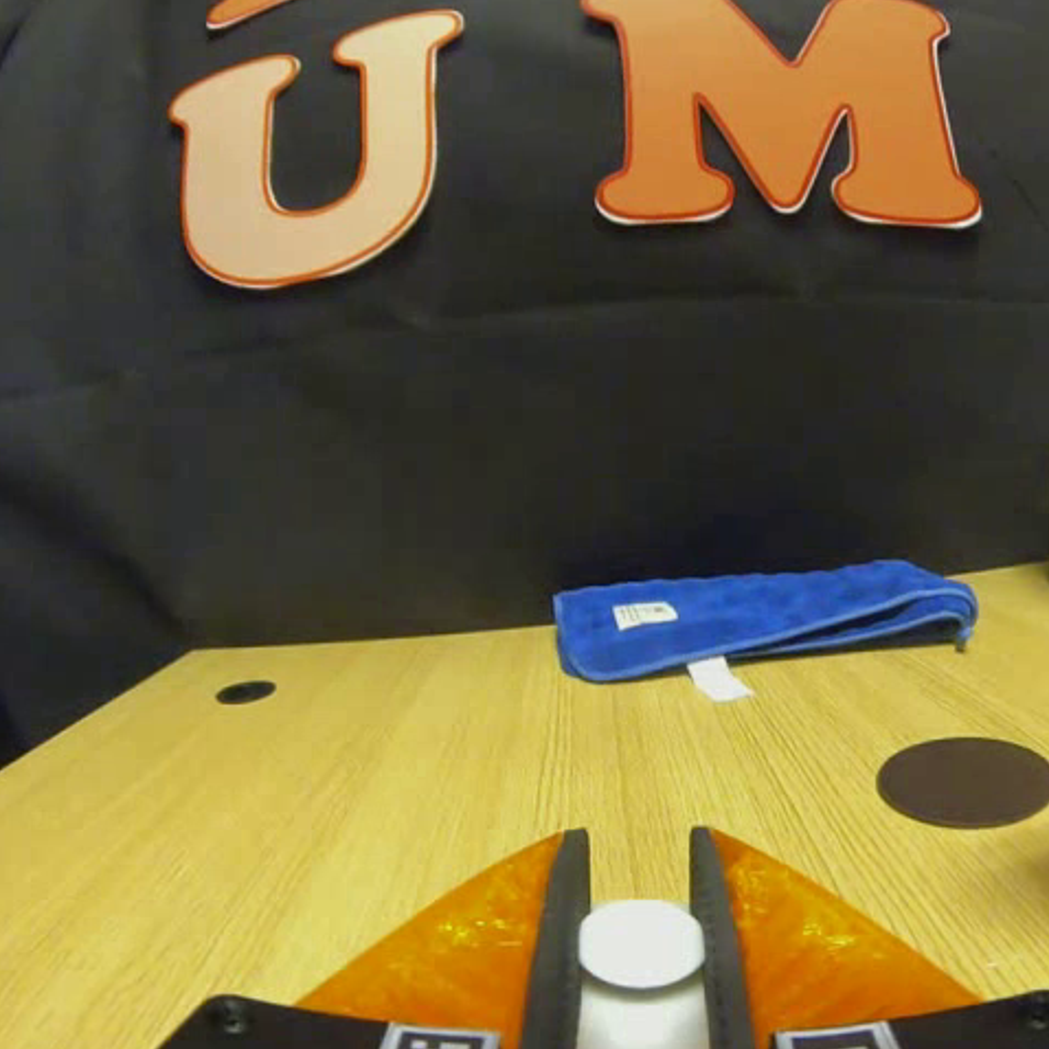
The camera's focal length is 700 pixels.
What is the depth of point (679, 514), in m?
0.648
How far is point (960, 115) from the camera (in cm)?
49.6
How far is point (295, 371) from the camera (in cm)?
58.5
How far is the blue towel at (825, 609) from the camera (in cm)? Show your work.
Physical size: about 35.2 cm
Edge pixels: (559, 638), (973, 594)
Size in the image = sqrt((973 - 559)^2 + (638 - 594)^2) = 416 px
Distance = focal length * physical size / size in the image = 700 * 35.2 / 416 = 59.2 cm
